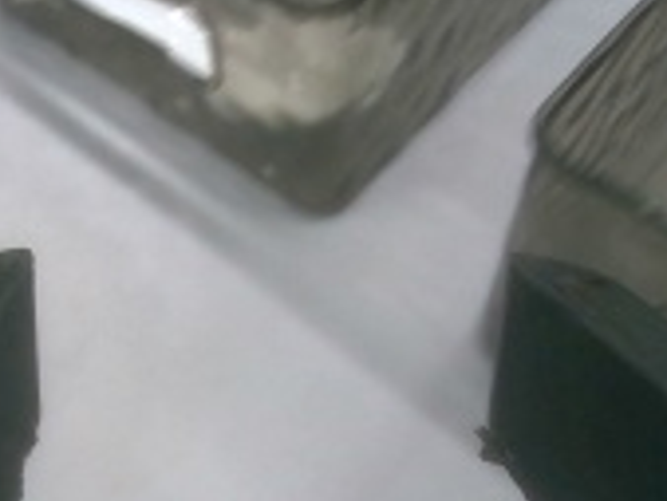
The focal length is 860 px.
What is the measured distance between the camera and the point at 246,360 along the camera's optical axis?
0.217 metres

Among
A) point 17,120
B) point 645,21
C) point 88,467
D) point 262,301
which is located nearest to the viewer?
point 645,21

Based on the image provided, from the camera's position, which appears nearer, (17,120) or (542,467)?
(542,467)

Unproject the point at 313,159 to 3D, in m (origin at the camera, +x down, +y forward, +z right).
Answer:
(-0.023, 0.221, -0.006)

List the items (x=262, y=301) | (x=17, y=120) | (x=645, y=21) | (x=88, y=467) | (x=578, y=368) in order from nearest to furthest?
(x=578, y=368), (x=645, y=21), (x=88, y=467), (x=262, y=301), (x=17, y=120)

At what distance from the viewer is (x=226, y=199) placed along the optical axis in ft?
0.798

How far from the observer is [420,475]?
203 mm

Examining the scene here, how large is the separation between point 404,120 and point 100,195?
3.48 inches

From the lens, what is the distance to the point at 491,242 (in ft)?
0.783

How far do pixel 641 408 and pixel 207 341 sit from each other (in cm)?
15.3

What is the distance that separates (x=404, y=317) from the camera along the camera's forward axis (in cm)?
22.6

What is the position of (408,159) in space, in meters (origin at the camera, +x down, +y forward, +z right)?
(-0.026, 0.252, 0.020)

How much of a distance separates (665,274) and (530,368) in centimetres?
7.2

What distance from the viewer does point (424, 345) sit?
0.222 metres

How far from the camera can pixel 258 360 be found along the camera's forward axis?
0.217 meters

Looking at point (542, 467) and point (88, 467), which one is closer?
point (542, 467)

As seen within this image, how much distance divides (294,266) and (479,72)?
88 millimetres

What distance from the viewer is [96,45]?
0.826ft

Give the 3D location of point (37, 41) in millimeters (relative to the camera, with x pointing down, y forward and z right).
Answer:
(-70, 276, -99)

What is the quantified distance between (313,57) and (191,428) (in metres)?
0.092

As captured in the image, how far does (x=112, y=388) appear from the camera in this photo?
0.211 metres

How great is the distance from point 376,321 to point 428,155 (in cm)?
5.6

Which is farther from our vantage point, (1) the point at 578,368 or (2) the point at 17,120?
(2) the point at 17,120
